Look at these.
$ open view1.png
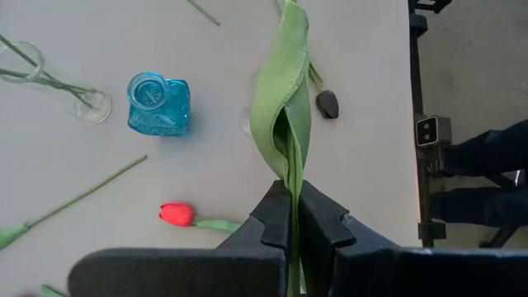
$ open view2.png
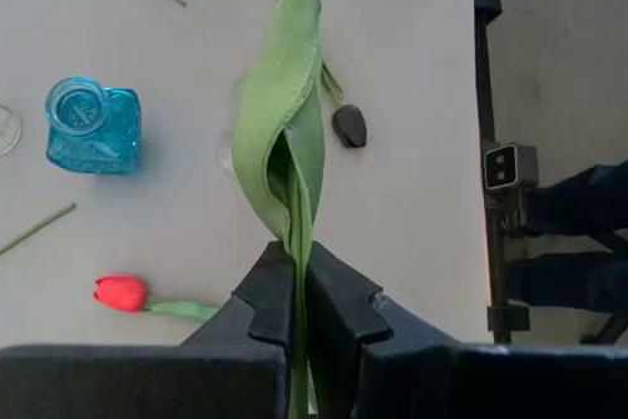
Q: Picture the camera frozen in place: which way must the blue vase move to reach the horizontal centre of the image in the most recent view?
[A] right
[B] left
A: A
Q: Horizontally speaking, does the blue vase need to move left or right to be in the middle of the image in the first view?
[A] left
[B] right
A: B
